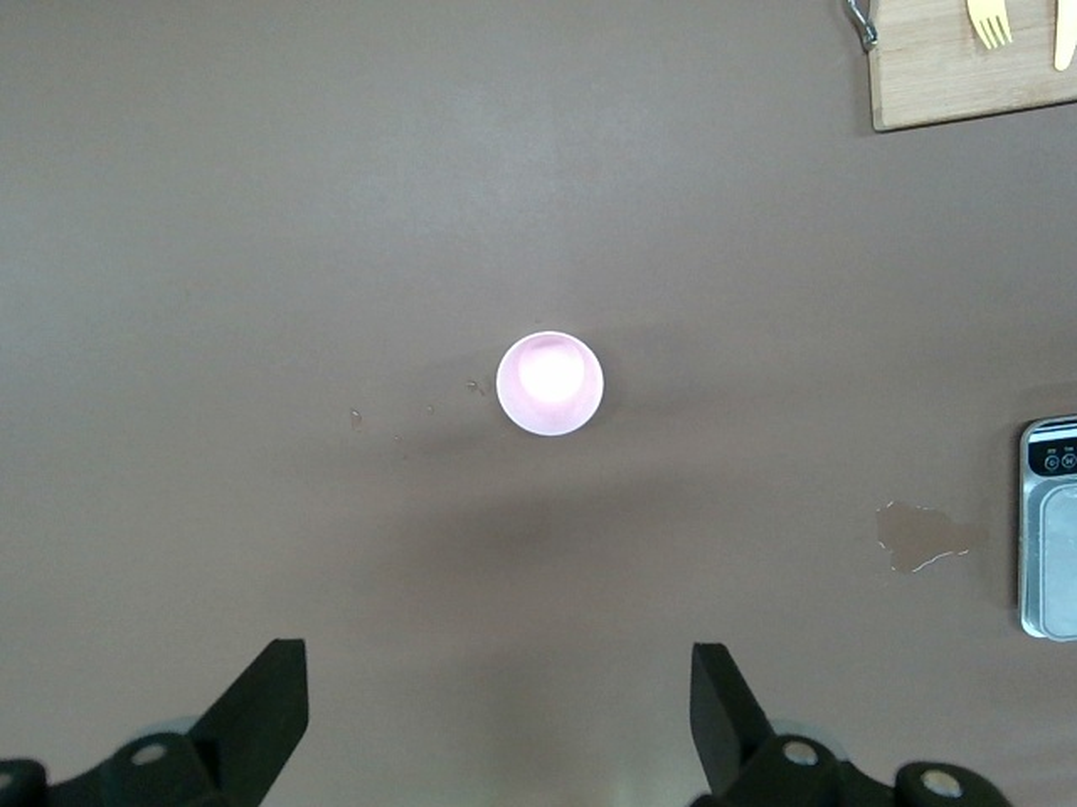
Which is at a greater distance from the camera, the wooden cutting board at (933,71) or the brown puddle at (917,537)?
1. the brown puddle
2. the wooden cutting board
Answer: 1. the brown puddle
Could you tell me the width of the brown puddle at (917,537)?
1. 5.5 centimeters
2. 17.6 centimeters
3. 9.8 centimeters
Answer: 1. 5.5 centimeters
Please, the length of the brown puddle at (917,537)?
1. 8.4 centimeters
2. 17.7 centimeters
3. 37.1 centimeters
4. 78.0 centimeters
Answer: 1. 8.4 centimeters
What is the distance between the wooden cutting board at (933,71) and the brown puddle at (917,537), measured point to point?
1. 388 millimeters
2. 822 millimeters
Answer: 1. 388 millimeters
